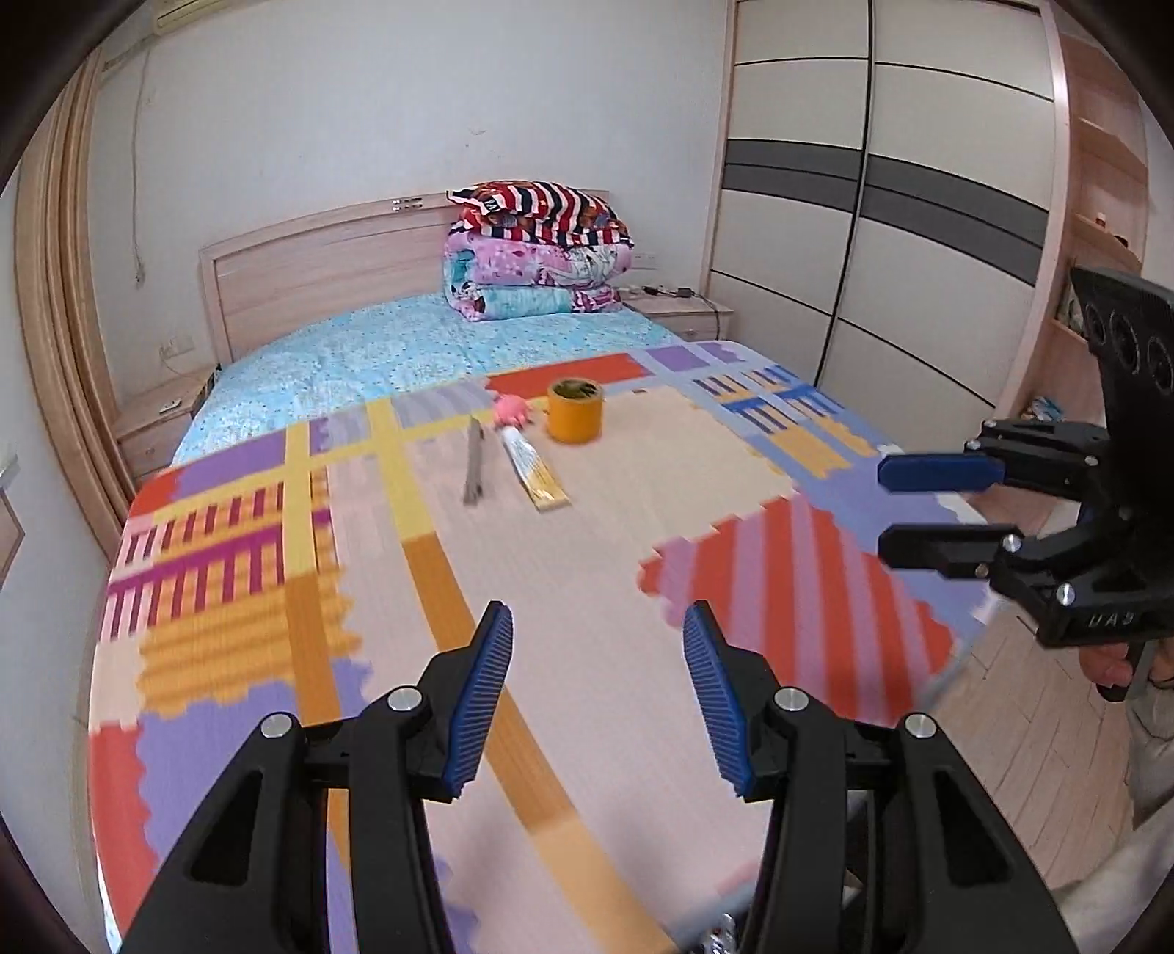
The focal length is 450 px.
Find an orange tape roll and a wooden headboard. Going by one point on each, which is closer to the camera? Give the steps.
Orange tape roll: at (572, 398), depth: about 37.7 cm
Wooden headboard: at (275, 279), depth: about 127.9 cm
Depths: 37.7 < 127.9
Answer: orange tape roll
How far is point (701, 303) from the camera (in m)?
2.025
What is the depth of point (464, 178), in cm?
143.8
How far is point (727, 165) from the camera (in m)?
1.814
